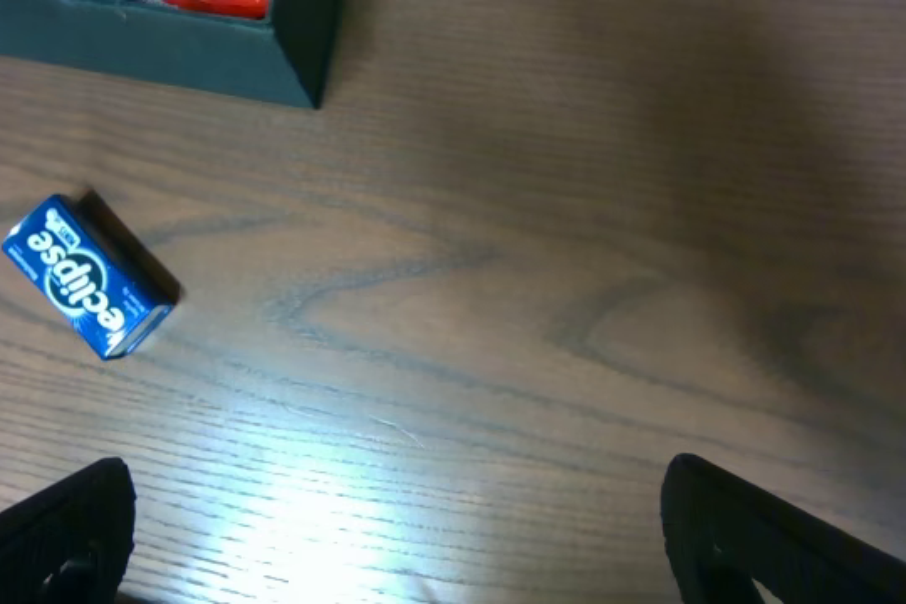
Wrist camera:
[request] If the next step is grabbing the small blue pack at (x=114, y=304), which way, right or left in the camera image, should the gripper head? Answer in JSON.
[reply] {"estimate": "left"}
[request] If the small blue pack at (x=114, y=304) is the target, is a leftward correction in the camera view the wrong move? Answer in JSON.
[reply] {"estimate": "no"}
